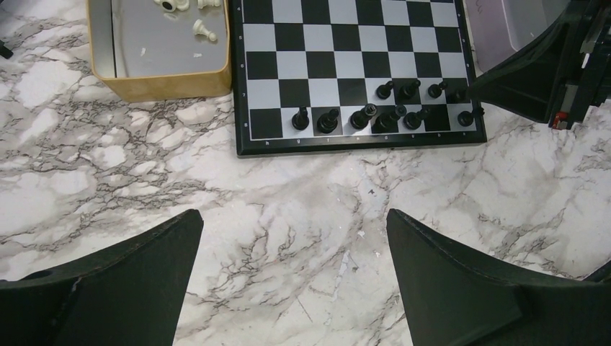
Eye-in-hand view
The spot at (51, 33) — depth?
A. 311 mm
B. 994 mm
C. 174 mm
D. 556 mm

A

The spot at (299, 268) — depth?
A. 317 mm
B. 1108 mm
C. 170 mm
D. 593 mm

A

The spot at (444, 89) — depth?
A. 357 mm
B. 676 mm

A

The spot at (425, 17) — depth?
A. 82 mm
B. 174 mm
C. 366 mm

C

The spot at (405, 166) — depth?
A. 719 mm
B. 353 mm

B

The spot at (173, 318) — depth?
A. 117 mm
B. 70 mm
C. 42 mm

A

